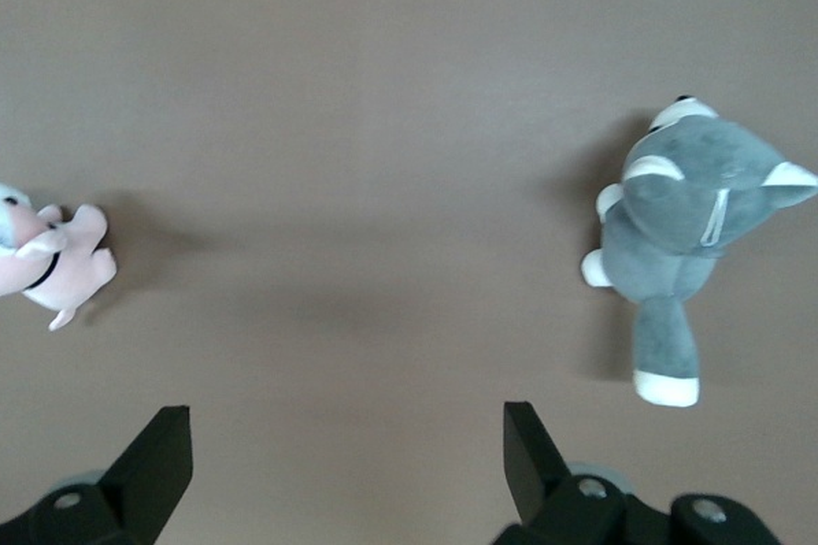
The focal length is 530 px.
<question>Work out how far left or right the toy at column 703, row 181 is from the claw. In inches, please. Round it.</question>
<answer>right: 10</answer>
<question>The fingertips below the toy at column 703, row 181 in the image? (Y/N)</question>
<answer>Y</answer>
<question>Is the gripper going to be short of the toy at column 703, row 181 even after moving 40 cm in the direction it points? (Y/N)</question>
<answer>N</answer>
